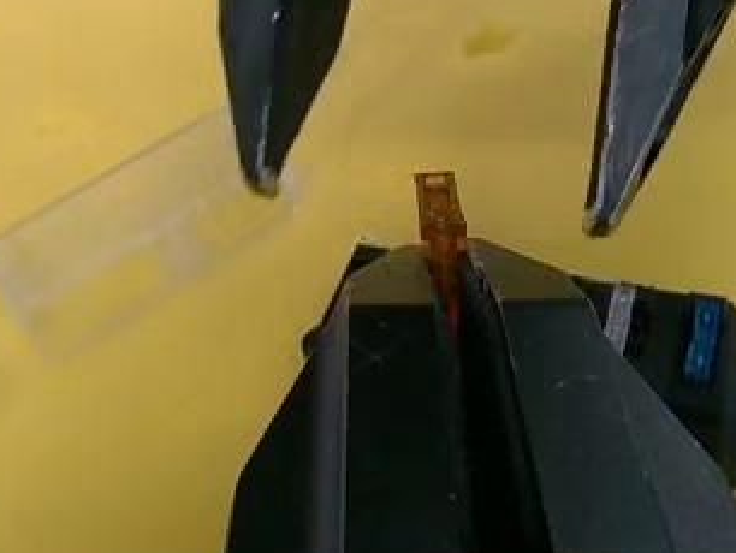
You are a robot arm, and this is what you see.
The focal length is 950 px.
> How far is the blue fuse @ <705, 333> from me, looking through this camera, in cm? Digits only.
18.8
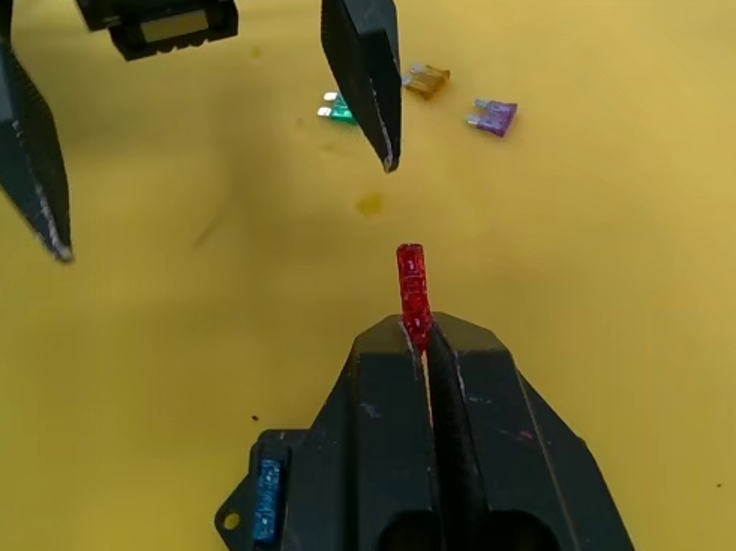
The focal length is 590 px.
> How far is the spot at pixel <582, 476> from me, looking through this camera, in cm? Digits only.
6.5
